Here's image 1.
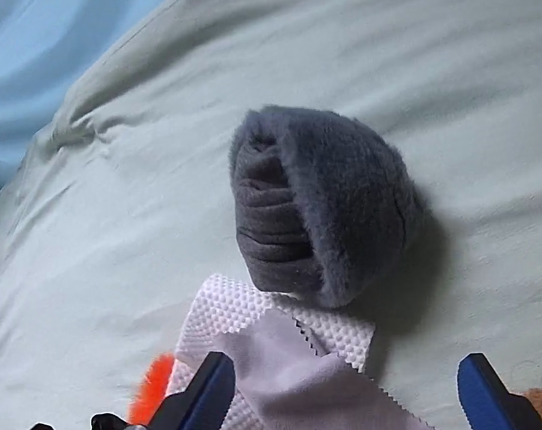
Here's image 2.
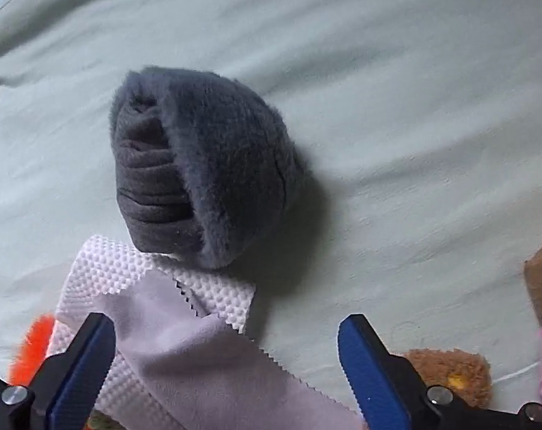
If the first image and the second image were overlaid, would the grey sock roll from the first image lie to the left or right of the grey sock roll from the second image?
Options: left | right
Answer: right
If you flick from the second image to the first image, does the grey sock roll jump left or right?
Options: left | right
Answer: right
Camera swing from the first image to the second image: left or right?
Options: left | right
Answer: right
